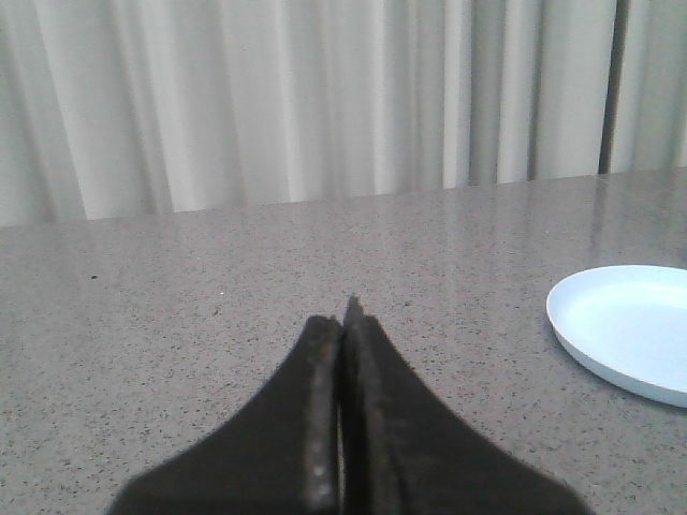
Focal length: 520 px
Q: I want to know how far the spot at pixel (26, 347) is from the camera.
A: 18.6 in
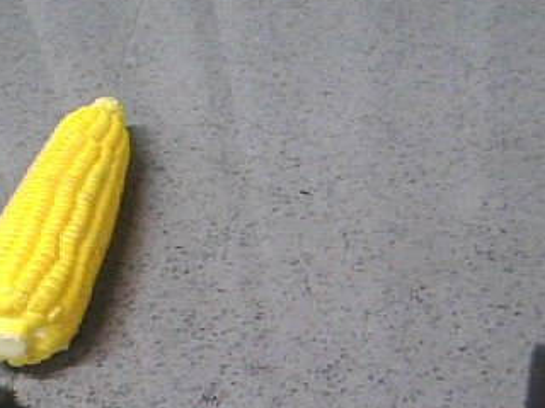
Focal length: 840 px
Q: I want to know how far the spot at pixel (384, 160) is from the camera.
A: 17.4 in
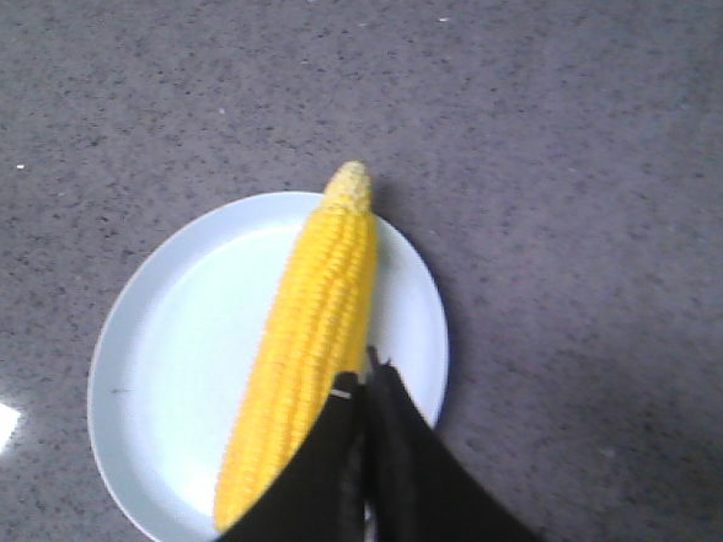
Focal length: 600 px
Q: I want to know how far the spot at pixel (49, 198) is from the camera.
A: 15.5 in
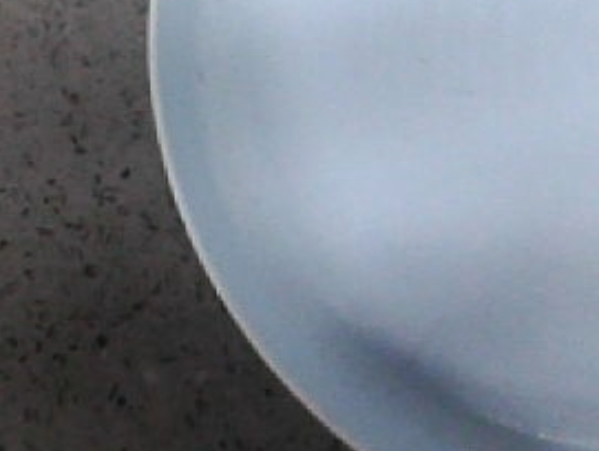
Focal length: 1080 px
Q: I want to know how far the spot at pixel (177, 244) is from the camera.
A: 8.1 in
